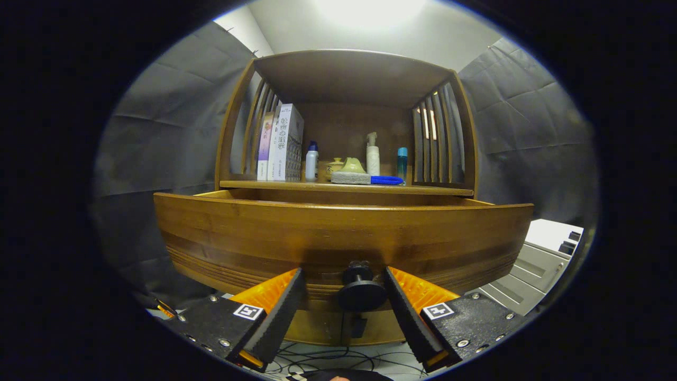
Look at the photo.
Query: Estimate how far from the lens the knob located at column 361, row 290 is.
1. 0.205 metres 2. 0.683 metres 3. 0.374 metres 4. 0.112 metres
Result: 4
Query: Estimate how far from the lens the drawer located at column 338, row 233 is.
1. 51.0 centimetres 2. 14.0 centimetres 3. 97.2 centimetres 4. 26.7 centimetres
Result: 2
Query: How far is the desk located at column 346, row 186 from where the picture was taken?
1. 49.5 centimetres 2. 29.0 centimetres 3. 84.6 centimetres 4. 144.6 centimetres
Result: 2
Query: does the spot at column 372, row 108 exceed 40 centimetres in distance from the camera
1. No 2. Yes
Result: 2
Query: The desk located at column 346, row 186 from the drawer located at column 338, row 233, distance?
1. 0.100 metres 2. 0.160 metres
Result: 2
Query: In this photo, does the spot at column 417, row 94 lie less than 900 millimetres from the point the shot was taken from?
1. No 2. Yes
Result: 2
